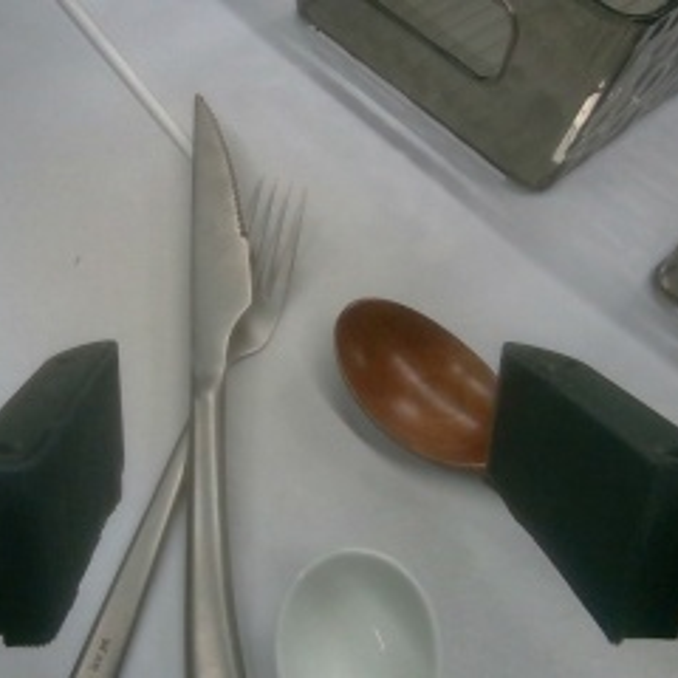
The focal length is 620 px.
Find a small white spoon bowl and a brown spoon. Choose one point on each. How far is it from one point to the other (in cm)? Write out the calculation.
Small white spoon bowl: at (357, 622), depth: about 16.2 cm
Brown spoon: at (416, 382), depth: about 18.7 cm
Offset in the image plane: about 6.6 cm
Depth offset = 18.7 - 16.2 = 2.5 cm
Straight-line distance = sqrt(offset in the image plane^2 + depth offset^2) = sqrt(6.6^2 + 2.5^2) = 7.1 cm
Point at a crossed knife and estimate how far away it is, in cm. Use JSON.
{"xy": [216, 283], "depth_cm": 20.7}
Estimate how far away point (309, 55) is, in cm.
28.3
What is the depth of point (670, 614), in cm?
6.9
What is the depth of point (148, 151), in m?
0.256
